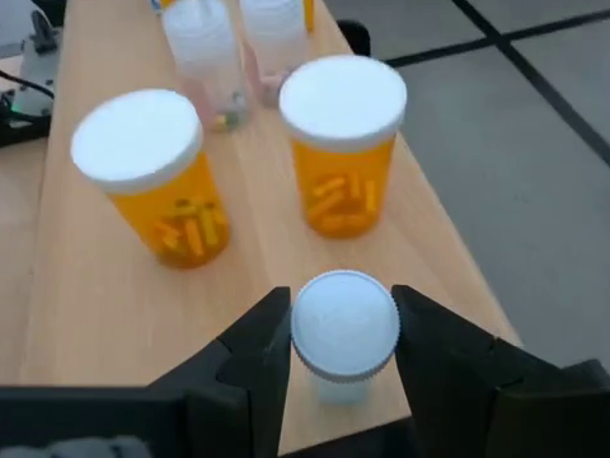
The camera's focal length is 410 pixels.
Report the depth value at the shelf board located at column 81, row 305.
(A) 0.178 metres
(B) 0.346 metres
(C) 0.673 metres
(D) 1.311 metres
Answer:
A
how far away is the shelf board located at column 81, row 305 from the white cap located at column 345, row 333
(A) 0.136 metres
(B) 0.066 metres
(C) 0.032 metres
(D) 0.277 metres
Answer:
A
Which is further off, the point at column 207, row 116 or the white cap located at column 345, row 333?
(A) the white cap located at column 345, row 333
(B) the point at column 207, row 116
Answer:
B
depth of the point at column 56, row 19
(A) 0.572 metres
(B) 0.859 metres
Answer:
A
